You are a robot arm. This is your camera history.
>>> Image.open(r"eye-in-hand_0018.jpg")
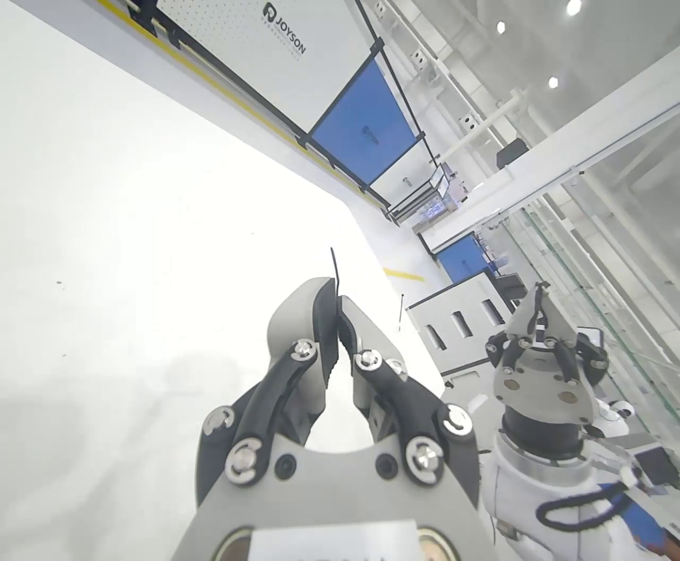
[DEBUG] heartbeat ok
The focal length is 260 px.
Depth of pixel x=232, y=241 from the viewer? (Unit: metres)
0.3 m
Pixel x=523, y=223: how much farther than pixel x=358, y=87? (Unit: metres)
2.1 m
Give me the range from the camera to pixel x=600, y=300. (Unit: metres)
3.9 m
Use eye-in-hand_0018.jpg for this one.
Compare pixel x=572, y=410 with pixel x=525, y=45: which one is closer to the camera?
Pixel x=572, y=410
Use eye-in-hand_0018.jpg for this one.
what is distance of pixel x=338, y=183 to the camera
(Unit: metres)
2.8 m
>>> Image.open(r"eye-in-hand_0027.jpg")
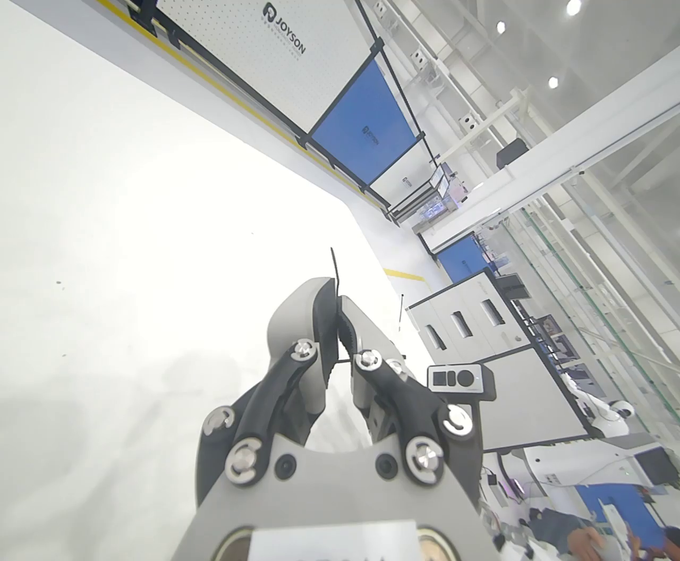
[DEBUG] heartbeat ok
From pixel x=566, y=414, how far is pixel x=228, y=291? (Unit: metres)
1.1 m
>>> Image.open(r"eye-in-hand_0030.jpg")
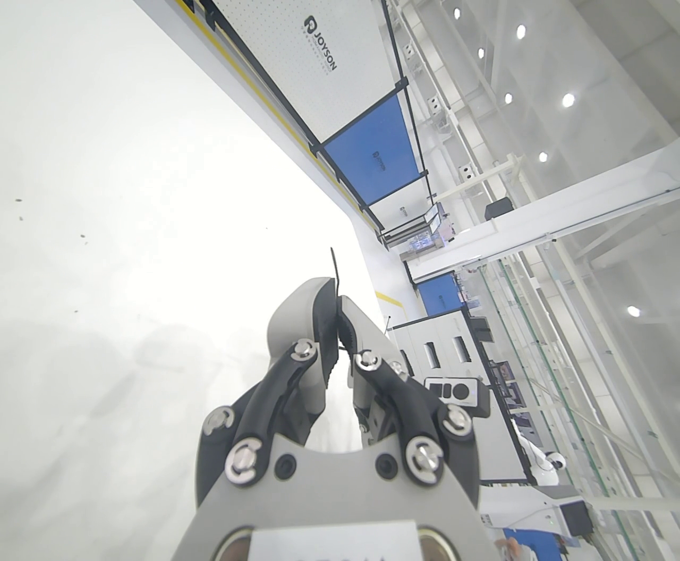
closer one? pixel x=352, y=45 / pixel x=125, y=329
Pixel x=125, y=329
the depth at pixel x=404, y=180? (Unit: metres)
3.0 m
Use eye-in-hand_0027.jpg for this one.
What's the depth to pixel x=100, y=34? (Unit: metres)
1.1 m
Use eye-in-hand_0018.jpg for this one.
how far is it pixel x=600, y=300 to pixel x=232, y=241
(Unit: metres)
5.8 m
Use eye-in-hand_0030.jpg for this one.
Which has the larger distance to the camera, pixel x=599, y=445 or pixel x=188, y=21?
Pixel x=599, y=445
